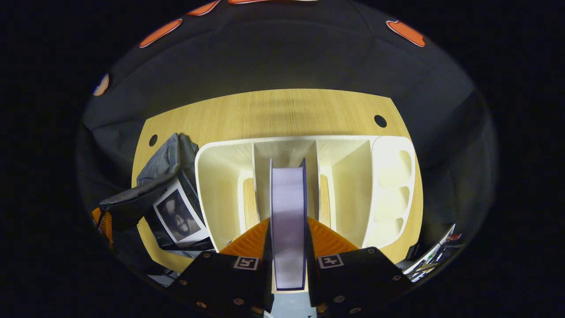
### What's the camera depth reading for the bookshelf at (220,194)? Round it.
approximately 0.25m

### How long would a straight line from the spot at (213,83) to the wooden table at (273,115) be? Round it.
approximately 0.23m

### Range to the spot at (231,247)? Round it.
approximately 0.08m

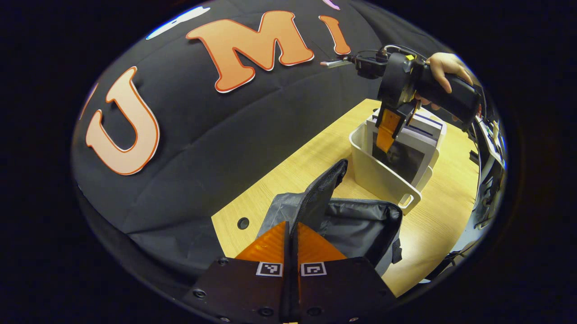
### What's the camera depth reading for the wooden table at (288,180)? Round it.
approximately 0.56m

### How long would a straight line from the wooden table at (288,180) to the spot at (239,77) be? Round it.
approximately 0.45m

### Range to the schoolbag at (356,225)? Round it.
approximately 0.32m

